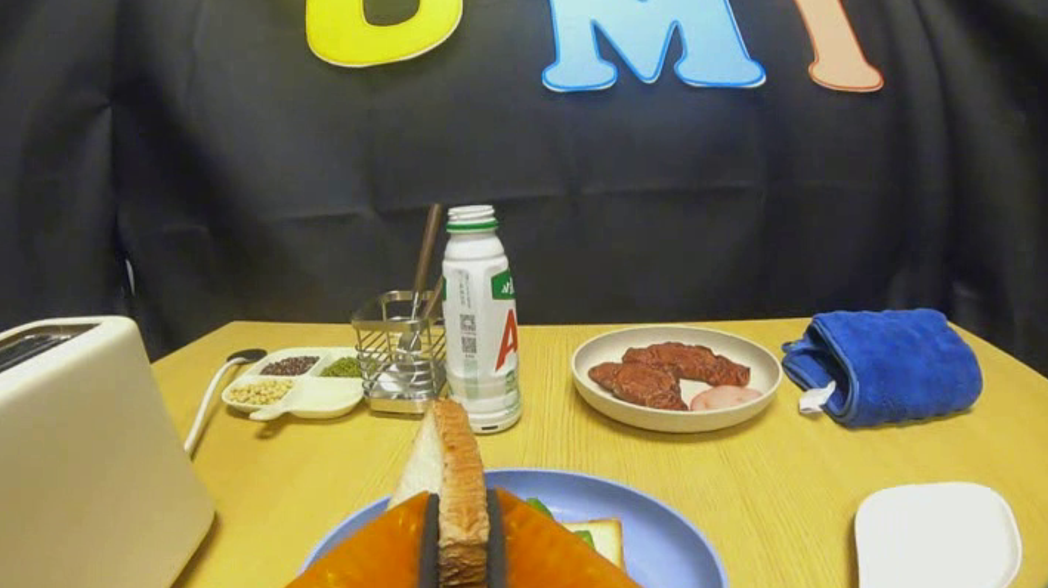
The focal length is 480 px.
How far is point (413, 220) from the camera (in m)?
0.75
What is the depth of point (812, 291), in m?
0.65
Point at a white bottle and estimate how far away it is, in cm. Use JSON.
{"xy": [482, 324], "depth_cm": 37.3}
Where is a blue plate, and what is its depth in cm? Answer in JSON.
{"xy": [668, 538], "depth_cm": 21.4}
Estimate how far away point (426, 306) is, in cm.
47.7
